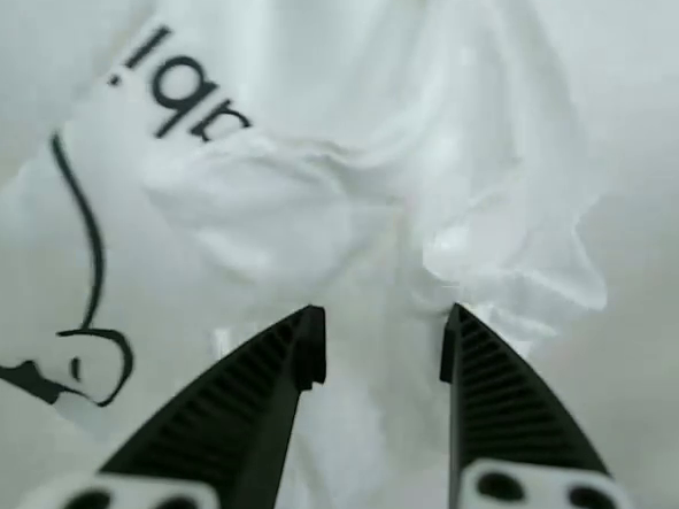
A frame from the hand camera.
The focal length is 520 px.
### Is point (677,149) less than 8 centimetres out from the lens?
no

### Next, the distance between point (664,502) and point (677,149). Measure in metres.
Just about 0.153 metres.

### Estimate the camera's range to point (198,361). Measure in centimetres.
Roughly 18.0 centimetres from the viewpoint.

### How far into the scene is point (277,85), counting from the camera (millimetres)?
The depth is 145 millimetres.

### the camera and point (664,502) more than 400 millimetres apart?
no

